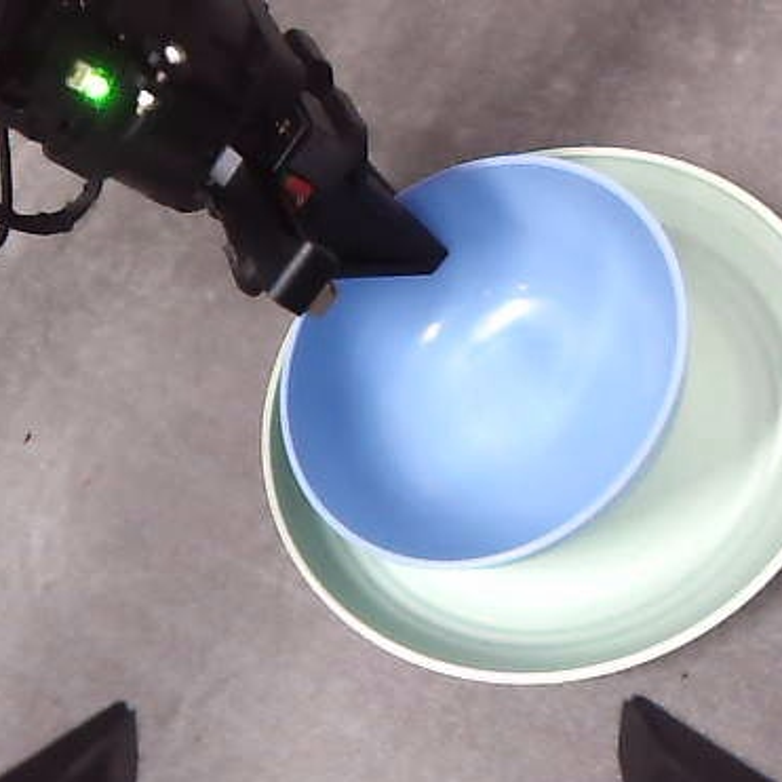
If you cut the photo in half but wanted to keep the part of the green plate at (732, 494), which half would you keep, left or right?
A. right B. left
A
To slide the green plate at (732, 494) toward the centre of the photo, which side of it should you push on, left or right?
A. right B. left
A
